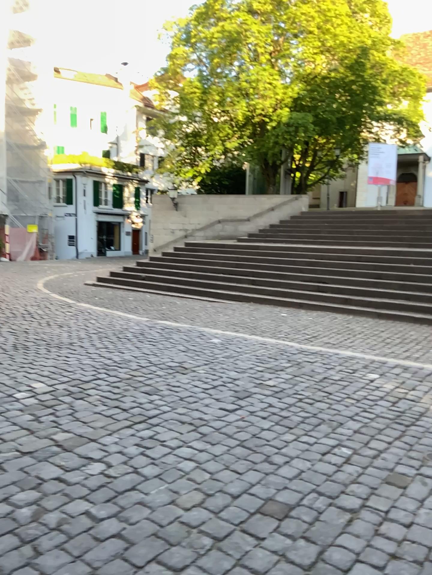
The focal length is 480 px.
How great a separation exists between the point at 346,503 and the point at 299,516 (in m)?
0.29

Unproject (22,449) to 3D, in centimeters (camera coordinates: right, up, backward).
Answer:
(-116, -102, -289)

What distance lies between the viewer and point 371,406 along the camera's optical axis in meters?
3.97

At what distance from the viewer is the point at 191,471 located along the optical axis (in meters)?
2.66

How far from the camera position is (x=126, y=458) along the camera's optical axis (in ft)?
9.21

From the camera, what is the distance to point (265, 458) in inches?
113

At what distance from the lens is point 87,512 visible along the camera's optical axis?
2.21 metres

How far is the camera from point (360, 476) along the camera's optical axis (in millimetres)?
2693

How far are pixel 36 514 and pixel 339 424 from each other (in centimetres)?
218

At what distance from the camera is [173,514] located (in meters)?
2.23

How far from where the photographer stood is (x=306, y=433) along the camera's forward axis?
3305 millimetres

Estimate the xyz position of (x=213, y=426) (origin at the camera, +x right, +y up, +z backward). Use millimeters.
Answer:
(-10, -1022, -3355)

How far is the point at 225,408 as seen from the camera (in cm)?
376

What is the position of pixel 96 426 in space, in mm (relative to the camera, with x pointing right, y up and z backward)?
(-811, -999, -3279)

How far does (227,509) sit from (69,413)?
169cm
